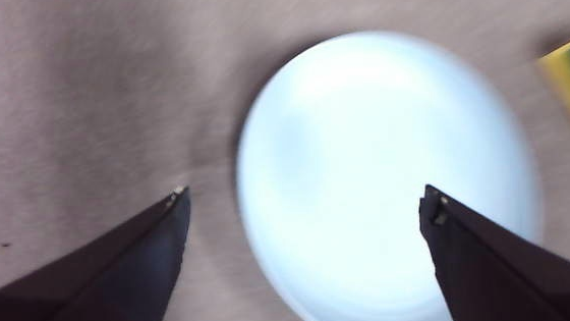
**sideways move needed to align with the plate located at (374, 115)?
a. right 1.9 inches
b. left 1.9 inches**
a.

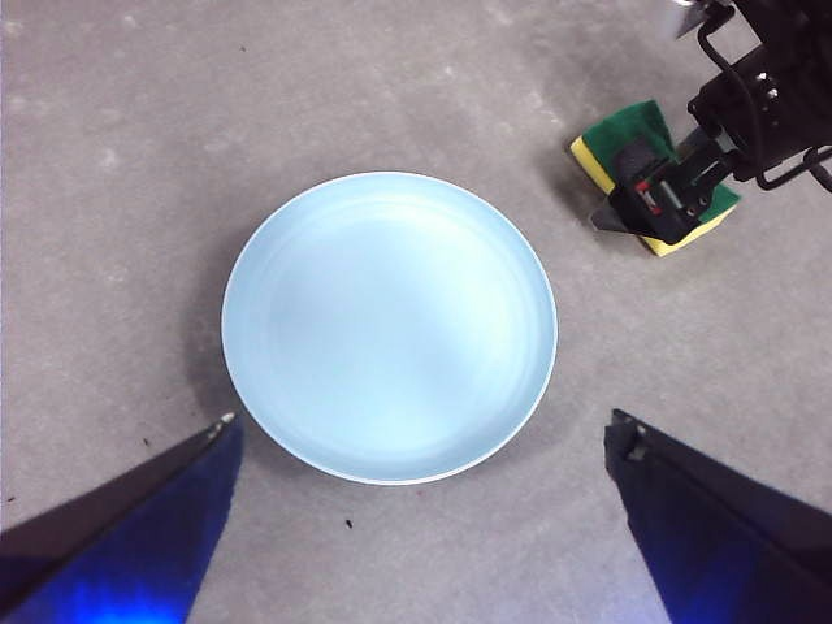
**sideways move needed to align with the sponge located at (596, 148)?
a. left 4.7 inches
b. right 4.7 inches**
b.

